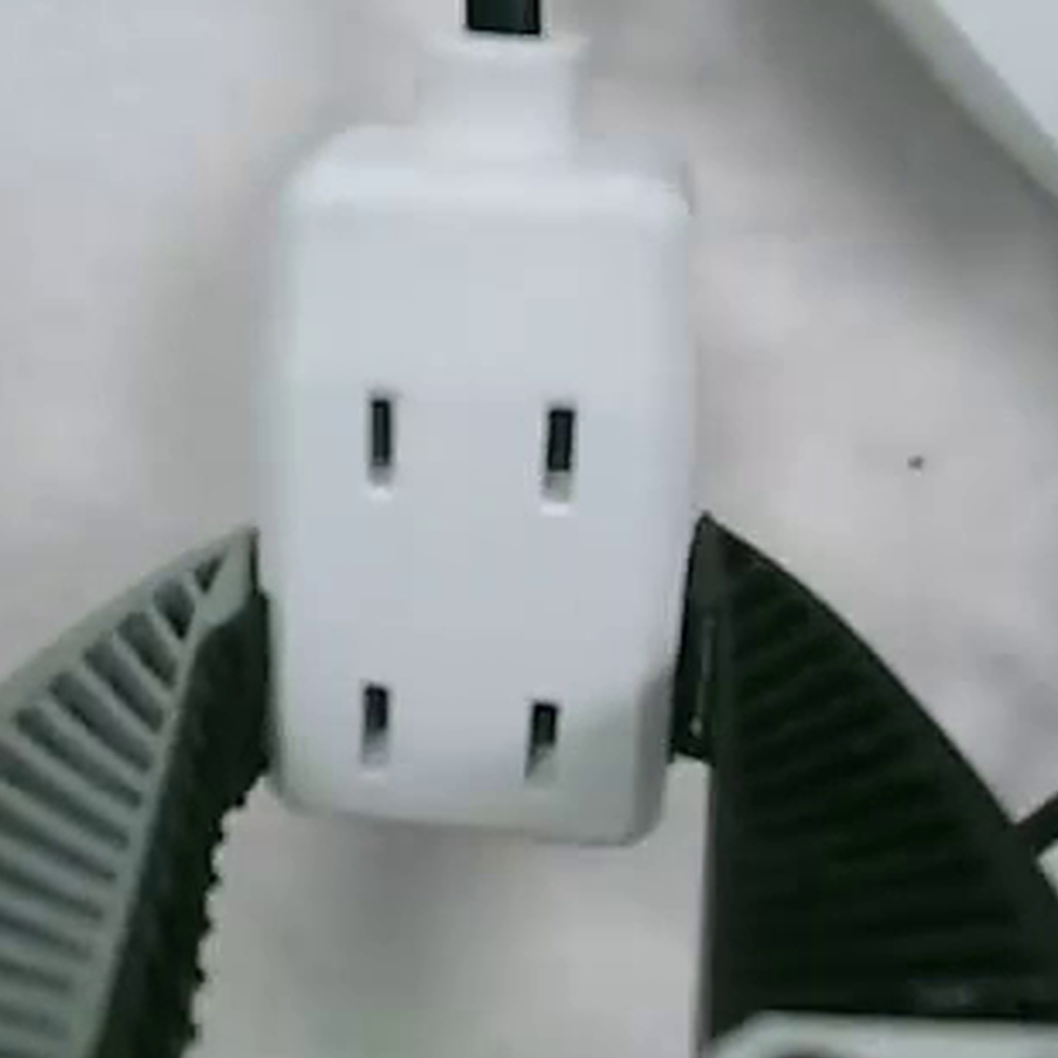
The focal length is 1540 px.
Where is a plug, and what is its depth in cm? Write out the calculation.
Pixel: (477, 419)
Edges: (469, 823), (490, 40)
Span in the image = √((490 − 469)² + (823 − 40)²) = 783 px
Real span ≈ 5.4 cm
Distance from the camera = focal length × real span ÷ span in the image = 1540 × 5.4 ÷ 783 = 10.6 cm
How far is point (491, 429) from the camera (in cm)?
10.2
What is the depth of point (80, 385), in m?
0.155
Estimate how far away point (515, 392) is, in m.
0.101
